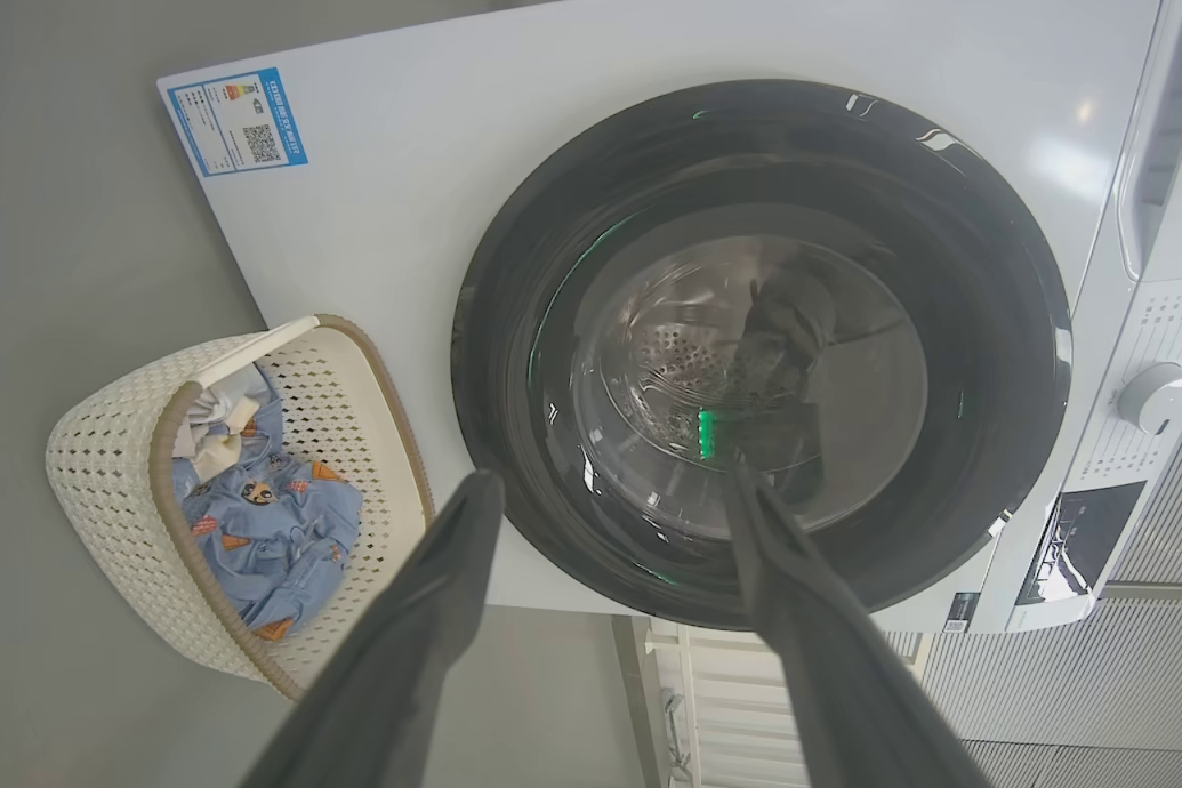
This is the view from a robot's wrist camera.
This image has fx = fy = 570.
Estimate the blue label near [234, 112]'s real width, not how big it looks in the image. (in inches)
3 inches

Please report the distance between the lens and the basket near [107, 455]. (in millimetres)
336 millimetres

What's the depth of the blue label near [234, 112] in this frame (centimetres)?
42 centimetres

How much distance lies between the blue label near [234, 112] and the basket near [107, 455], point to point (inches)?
11 inches

